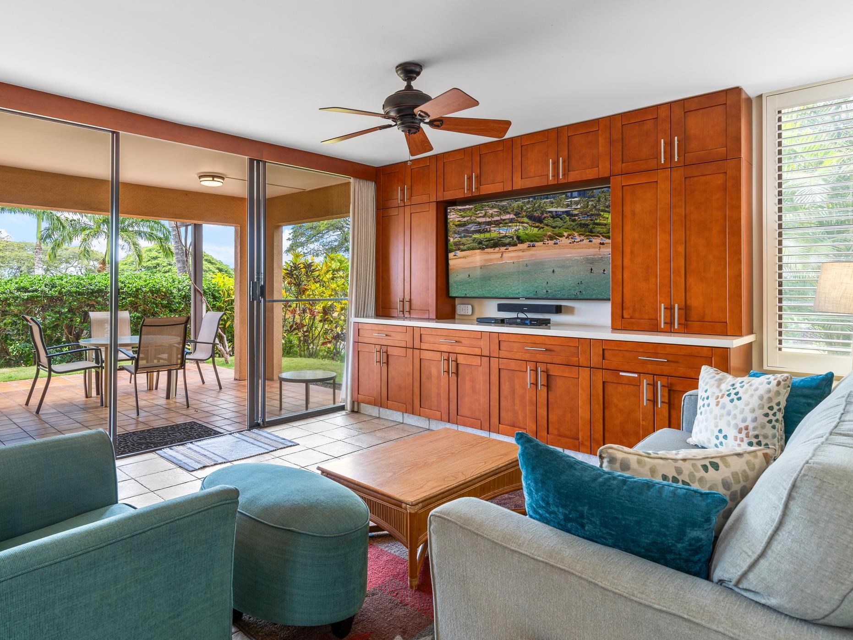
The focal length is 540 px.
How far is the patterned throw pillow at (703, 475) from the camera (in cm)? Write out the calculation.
Edges: (597, 457), (772, 459)
Actual size ≈ 39.3 cm
Size in the image = √((772 - 597)² + (459 - 457)²) = 175 px
Depth = focal length × actual size / size in the image = 540 × 39.3 / 175 = 121.3 cm
